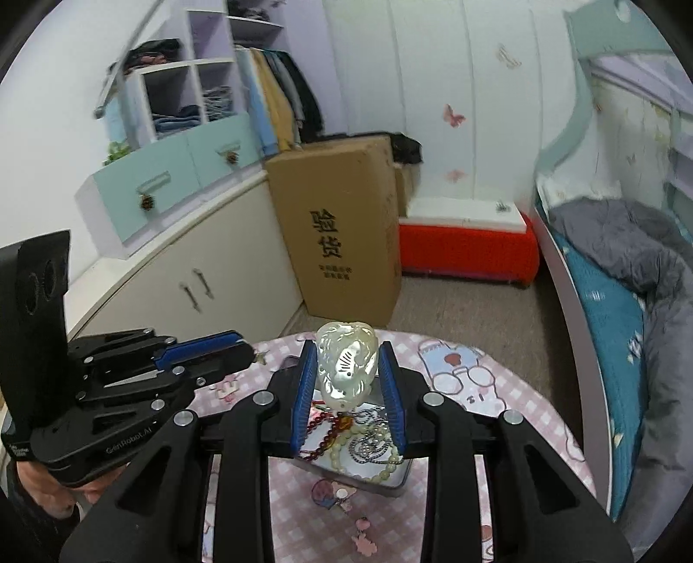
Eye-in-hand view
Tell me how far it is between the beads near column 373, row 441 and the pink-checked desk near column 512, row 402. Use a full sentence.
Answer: The segment joining the beads near column 373, row 441 and the pink-checked desk near column 512, row 402 has a length of 153mm.
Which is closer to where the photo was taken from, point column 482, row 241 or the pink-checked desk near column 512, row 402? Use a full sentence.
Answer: Of the pink-checked desk near column 512, row 402 and point column 482, row 241, the one nearer the lens is the pink-checked desk near column 512, row 402.
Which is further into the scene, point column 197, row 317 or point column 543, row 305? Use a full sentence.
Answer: For point column 197, row 317 versus point column 543, row 305, the deeper object is point column 543, row 305.
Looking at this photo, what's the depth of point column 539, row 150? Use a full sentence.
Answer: Point column 539, row 150 is at a depth of 1058mm.
